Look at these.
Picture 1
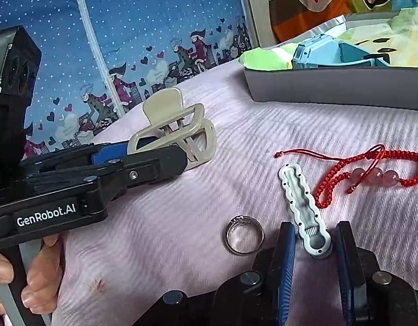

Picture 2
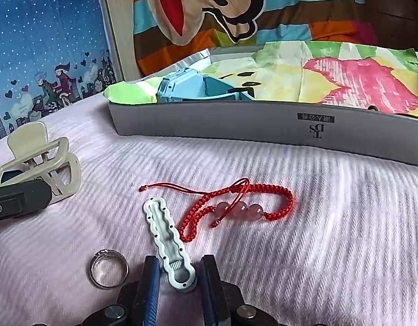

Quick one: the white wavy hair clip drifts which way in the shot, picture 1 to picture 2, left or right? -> left
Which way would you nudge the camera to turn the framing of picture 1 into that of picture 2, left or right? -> right
